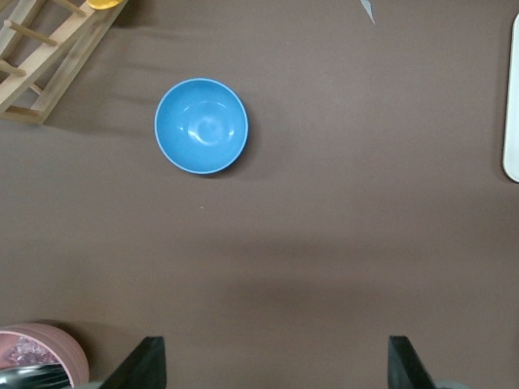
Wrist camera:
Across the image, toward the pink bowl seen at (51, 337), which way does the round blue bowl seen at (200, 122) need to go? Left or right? Left.
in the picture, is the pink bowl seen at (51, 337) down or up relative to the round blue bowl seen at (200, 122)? Down.
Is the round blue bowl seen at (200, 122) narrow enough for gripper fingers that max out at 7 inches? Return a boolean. True
